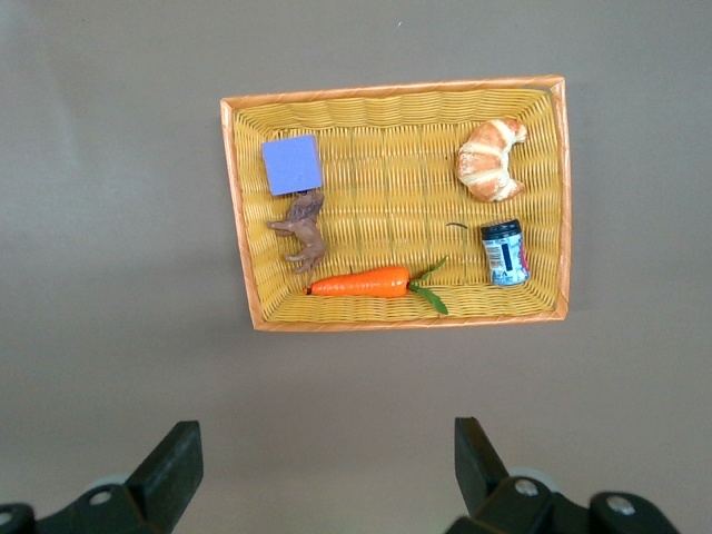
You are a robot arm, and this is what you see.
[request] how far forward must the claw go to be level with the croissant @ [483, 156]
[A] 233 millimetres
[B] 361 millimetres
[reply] B
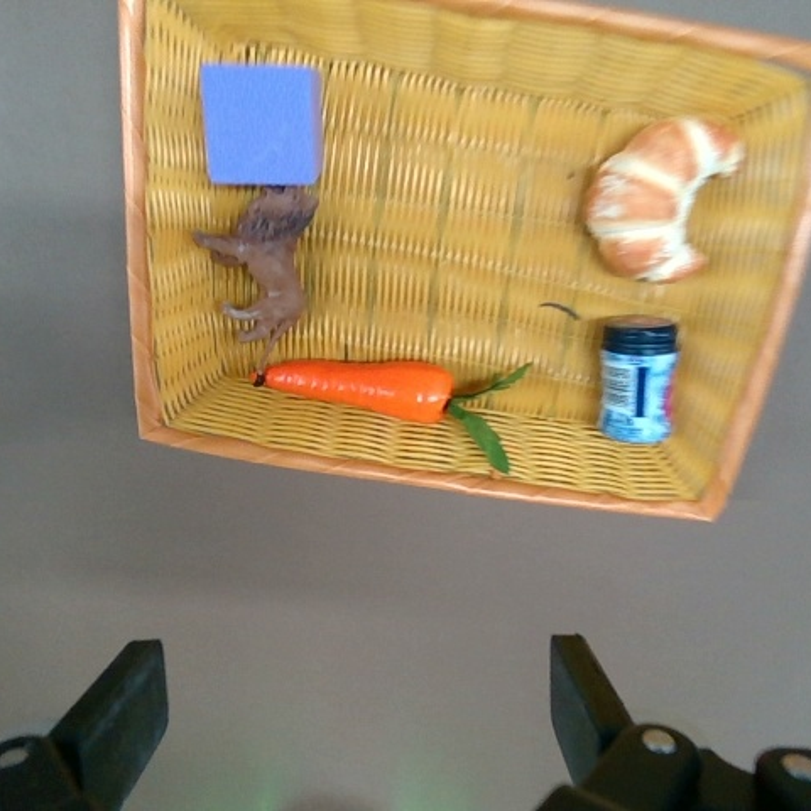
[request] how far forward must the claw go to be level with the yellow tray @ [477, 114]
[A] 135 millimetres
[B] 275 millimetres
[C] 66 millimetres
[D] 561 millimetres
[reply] B
